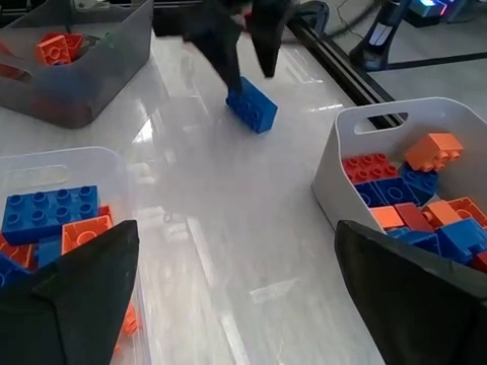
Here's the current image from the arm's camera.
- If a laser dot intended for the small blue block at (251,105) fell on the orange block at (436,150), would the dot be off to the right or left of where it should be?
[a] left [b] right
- b
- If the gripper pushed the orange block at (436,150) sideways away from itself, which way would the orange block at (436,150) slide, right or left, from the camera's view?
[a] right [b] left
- a
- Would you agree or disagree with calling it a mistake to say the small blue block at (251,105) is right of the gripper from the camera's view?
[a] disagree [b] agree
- a
